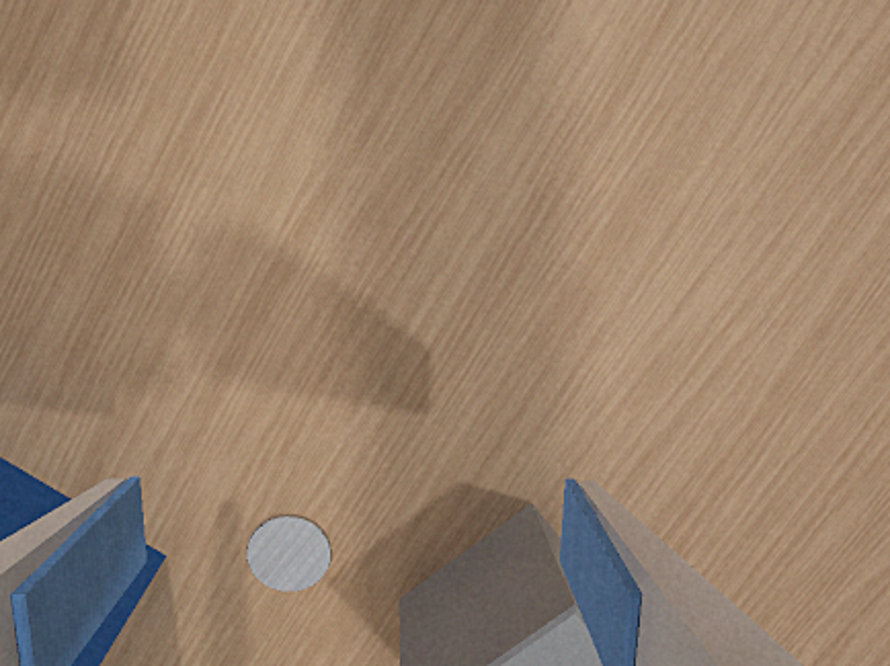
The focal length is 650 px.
Question: to point at the coin how must the gripper move in left right and up down
In metres, please.
Answer: 0.025 m left, 0.040 m down.

Question: Which way should I jog the tool to line it up with the block near column 503, row 644, left or right?
Answer: Right.

Question: Is the robot's tool lined up with pixel column 388, row 218, allowing 0.026 m of error? True or false?
Answer: False.

Question: Would the block near column 503, row 644 remain out ahead of the end effector after it moves 0.03 m forward? True or false?
Answer: False.

Question: Pixel column 778, row 302 — left of the gripper or not? True or false?
Answer: False.

Question: Pixel column 329, row 158 is the target. How far do I shift sideways and vertically to align, in metres?
Answer: 0.010 m left, 0.071 m up.

